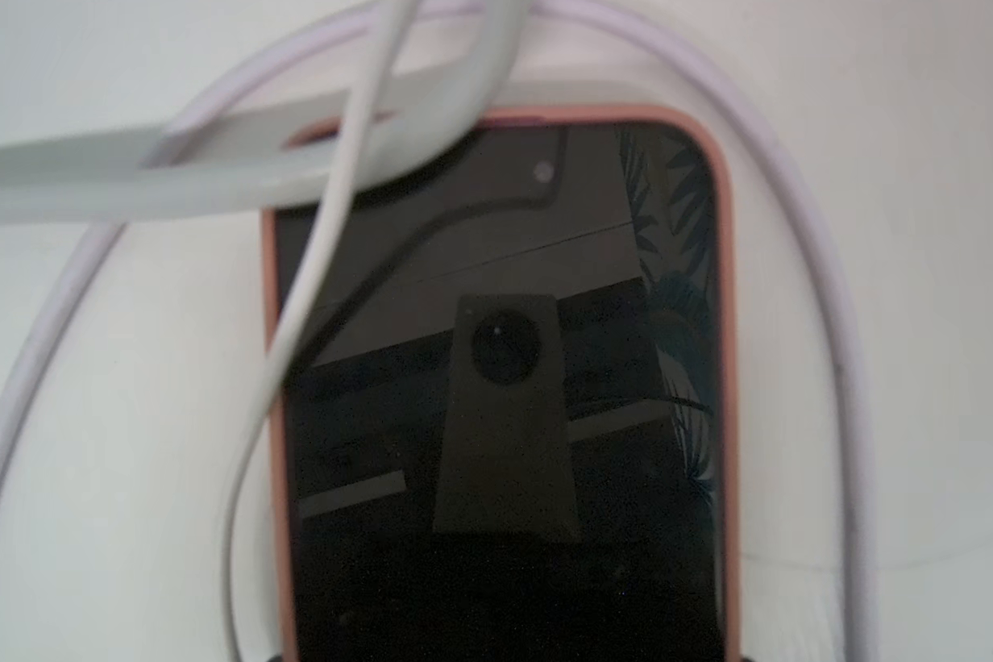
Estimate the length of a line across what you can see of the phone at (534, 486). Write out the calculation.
Actual span ≈ 7.1 cm
Edges: (271, 491), (732, 483)
Apparent span = √((732 − 271)² + (491 − 483)²) = 461 px
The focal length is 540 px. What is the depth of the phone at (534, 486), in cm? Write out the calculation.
Depth = focal length × actual span ÷ apparent span = 540 × 7.1 ÷ 461 = 8.3 cm
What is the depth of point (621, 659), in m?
0.08
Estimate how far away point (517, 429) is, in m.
0.08
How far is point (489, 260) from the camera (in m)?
0.08
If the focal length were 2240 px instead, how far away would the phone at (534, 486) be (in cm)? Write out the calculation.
Depth = focal length × actual span ÷ apparent span = 2240 × 7.1 ÷ 461 = 34.5 cm
